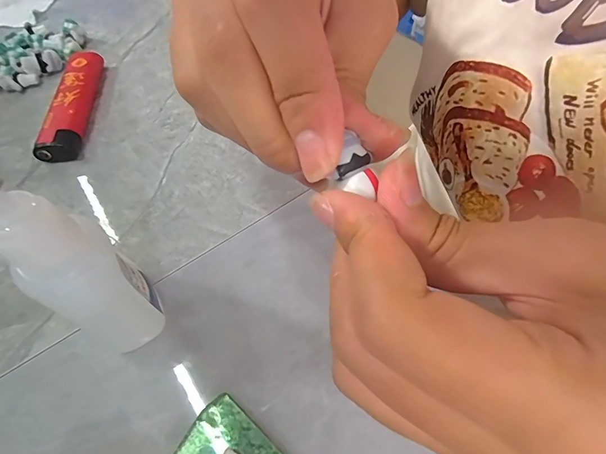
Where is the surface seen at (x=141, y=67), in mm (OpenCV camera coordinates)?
(-98, -98, 216)

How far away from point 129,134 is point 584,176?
8.92 inches

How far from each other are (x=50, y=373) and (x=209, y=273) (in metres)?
0.062

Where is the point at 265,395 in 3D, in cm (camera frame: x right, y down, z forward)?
(-1.3, 5.6, 11.8)

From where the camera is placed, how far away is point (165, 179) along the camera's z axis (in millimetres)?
168

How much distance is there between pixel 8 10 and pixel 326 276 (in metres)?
0.300

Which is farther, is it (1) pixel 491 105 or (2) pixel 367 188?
(1) pixel 491 105

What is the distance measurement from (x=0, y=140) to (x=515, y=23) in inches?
10.25

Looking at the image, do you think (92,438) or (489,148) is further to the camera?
(489,148)

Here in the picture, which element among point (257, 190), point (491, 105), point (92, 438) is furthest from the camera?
point (491, 105)

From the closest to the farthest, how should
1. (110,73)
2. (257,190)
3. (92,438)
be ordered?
1. (92,438)
2. (257,190)
3. (110,73)

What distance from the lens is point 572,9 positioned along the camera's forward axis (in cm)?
15.0

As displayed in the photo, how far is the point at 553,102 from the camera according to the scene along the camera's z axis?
6.53 inches

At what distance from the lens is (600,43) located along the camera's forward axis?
0.482 feet

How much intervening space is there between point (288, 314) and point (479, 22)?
17.0cm

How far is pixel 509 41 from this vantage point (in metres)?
0.170

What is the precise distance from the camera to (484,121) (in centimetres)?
19.1

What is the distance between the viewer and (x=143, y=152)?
0.584 ft

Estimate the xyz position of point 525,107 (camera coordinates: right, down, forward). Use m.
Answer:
(0.111, -0.060, 0.177)

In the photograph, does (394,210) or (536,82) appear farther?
(536,82)

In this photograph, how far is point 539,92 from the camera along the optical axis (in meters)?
0.171

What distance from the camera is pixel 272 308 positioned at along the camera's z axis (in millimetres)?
135

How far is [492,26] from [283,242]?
0.147m
